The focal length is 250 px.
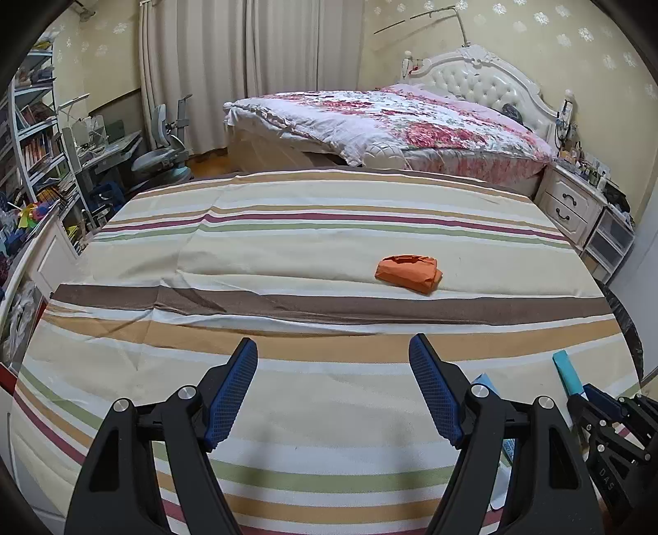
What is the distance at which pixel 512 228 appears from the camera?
28.2 centimetres

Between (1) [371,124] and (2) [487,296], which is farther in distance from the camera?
(1) [371,124]

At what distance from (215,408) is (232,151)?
217.9 centimetres

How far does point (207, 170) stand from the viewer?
206.6 centimetres

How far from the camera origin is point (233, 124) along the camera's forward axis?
1432 mm

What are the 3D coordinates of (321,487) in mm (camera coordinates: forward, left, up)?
(105, 6, -119)

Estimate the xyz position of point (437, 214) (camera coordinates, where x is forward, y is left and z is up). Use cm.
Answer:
(29.4, -13.3, 7.9)

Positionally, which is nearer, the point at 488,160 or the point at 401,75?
the point at 488,160

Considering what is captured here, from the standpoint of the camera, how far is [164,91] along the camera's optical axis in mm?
1490

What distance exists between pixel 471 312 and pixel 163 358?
25.2 cm

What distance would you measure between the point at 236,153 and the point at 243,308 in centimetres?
196.2

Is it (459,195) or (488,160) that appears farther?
(488,160)

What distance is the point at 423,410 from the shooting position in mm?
138

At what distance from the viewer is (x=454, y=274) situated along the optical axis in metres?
0.22

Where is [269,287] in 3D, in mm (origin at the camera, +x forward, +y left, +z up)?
(207, 53, -9)

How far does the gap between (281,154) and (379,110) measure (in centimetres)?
45.7

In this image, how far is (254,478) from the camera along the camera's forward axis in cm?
10.6

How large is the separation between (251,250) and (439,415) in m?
0.21

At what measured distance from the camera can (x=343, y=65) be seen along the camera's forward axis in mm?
2238

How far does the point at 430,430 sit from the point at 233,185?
0.38 m

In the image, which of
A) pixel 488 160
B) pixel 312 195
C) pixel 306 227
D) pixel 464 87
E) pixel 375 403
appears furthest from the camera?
pixel 464 87

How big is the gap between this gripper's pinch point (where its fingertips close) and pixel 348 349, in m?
0.04

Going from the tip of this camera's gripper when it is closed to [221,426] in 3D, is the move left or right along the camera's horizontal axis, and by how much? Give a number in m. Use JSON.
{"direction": "left", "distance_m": 0.037}

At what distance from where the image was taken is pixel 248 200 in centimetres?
31.1

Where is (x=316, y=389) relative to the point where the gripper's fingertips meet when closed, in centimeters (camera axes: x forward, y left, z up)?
(1.9, 1.0, -3.7)

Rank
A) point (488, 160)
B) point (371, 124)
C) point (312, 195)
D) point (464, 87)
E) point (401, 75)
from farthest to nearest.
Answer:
point (401, 75)
point (464, 87)
point (488, 160)
point (371, 124)
point (312, 195)

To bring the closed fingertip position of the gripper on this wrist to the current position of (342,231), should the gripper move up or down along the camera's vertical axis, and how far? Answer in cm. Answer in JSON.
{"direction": "up", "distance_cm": 8.2}
